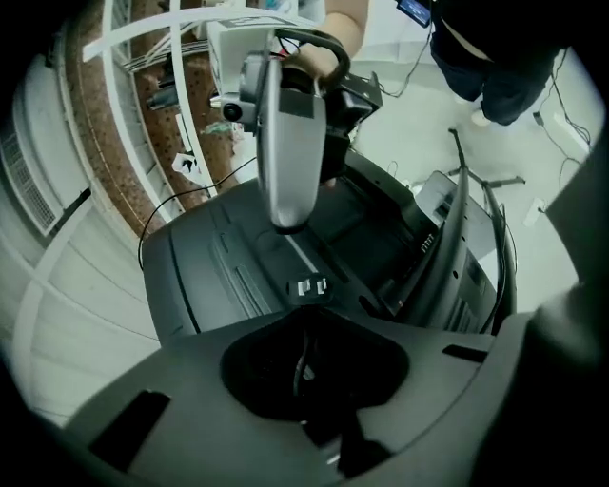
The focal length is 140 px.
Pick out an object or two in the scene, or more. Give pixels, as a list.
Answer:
- black cable (301, 364)

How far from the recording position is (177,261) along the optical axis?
22.8 centimetres

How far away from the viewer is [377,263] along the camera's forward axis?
24.1 cm

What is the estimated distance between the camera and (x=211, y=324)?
17.7 cm

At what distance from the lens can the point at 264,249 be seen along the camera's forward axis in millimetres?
148

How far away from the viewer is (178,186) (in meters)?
1.25

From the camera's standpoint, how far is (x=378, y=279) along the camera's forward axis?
0.23m

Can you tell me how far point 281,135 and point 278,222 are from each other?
0.04m

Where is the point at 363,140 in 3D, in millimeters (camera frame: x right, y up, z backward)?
(573, 1042, -1255)

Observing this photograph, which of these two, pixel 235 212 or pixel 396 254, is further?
pixel 235 212

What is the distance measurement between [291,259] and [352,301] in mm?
73

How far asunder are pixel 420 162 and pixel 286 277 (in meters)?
1.44

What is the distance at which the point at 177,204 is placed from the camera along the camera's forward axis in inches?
50.78

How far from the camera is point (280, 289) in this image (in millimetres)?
128

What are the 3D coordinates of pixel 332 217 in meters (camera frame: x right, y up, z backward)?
(0.051, 0.050, -0.287)

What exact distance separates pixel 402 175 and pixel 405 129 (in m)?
0.41

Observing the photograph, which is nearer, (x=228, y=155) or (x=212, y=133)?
(x=212, y=133)

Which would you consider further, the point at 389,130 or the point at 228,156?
the point at 228,156
